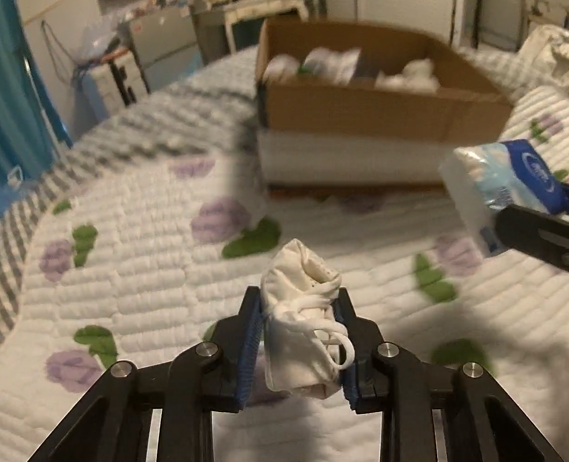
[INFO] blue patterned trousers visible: No
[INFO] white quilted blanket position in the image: (136, 283)
